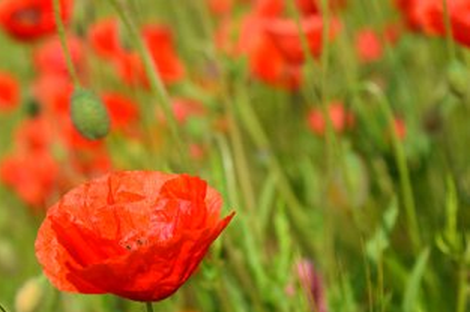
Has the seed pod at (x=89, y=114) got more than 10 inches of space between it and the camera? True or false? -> true
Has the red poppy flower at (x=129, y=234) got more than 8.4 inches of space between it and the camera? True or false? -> true
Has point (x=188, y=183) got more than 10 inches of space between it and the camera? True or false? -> true
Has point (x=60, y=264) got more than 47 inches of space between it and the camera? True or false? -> false
